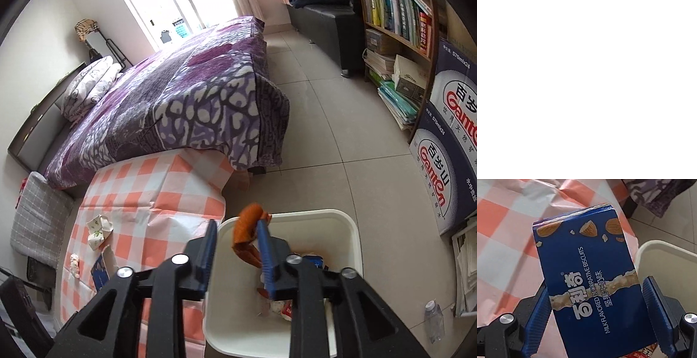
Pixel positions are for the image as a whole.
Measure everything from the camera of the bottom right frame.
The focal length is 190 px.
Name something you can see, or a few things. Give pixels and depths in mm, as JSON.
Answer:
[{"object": "blue biscuit box", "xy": [591, 286], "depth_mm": 108}]

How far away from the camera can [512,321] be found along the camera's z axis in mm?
79

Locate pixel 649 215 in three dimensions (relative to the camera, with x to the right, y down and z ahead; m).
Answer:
(0.229, -0.193, 0.661)

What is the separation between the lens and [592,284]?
0.11m

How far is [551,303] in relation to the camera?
0.356ft

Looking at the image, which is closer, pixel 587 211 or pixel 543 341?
pixel 587 211

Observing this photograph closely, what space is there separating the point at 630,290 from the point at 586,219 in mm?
50

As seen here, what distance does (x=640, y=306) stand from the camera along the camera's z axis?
0.11 m

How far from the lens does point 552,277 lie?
110 mm

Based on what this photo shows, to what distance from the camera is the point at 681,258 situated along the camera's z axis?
29.6 cm

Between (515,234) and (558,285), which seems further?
(515,234)

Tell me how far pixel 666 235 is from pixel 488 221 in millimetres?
584

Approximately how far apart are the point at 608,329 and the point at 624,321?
1.1 cm

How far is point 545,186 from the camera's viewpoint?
27.8cm

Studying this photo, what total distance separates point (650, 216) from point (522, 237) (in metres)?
0.54

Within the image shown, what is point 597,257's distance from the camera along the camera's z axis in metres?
0.11

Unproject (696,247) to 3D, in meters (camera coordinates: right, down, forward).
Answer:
(0.417, -0.065, 0.645)

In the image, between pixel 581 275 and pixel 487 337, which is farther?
pixel 581 275
